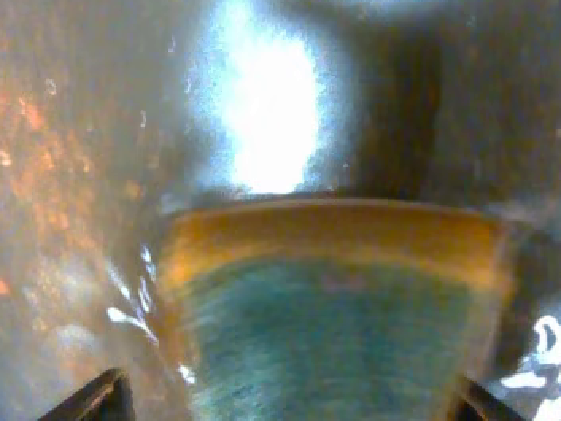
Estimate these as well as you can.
1. Less than 5.6 cm from the camera: is that where pixel <452, 83> is? (yes/no)
No.
2. What is the Euclidean distance between pixel <472, 145> and pixel <224, 38>?
4.6 cm.
3. Depth estimate for pixel <140, 208>, please.
10.0 cm.
4. Tell me the distance between the camera and pixel <115, 177>.
9.8 cm.
5. What depth would a depth sensor at the camera report for pixel <224, 38>?
8.8 cm.
